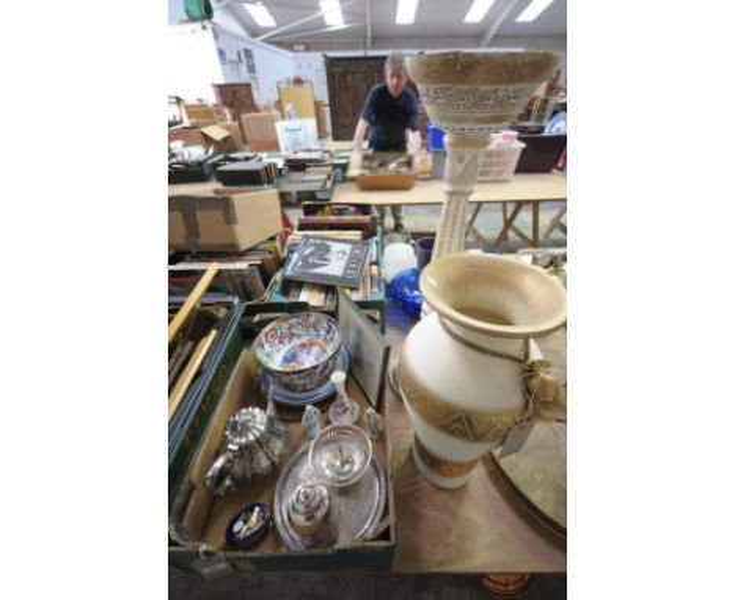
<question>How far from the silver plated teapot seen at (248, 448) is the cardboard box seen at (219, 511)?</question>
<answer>About 13.0 cm apart.</answer>
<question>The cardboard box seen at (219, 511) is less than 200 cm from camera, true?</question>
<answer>Yes</answer>
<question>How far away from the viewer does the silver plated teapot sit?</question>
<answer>Its depth is about 75.8 cm.</answer>
